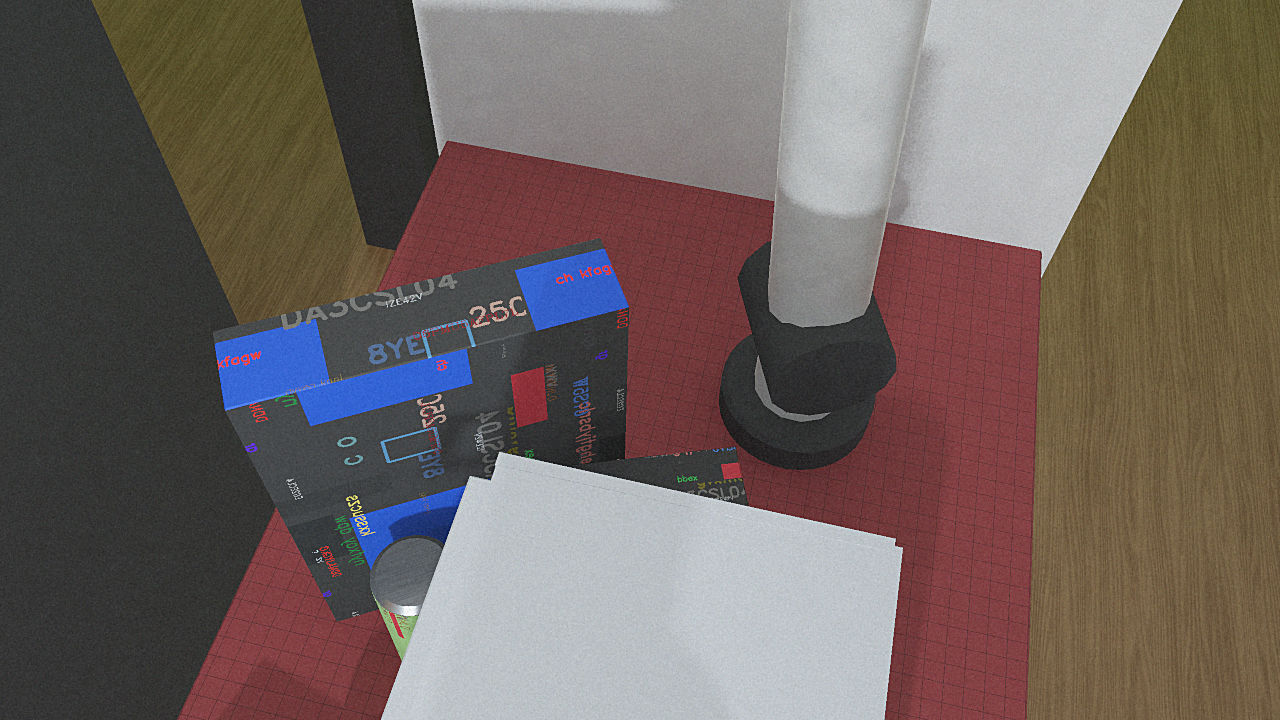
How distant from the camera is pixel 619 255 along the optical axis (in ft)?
3.283

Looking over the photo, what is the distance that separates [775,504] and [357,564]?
0.317 metres

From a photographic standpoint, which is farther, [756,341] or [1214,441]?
[1214,441]

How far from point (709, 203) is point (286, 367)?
1.781 ft

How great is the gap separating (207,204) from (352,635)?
5.453 feet

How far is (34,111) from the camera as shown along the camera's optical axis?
101.5cm

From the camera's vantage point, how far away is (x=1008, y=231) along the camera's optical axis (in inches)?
39.61

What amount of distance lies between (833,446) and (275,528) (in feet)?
1.401

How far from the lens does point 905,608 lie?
32.18 inches

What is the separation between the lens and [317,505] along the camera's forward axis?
26.23 inches

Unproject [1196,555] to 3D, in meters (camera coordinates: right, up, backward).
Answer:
(0.921, -0.324, -1.851)

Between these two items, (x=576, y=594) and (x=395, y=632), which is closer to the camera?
(x=576, y=594)

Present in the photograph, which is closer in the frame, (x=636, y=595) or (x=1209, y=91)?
(x=636, y=595)

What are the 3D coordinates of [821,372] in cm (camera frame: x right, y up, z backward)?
(12.7, -0.9, -78.1)

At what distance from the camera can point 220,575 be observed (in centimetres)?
158.6

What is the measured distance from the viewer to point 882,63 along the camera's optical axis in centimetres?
57.3

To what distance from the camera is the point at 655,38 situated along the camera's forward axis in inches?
36.25
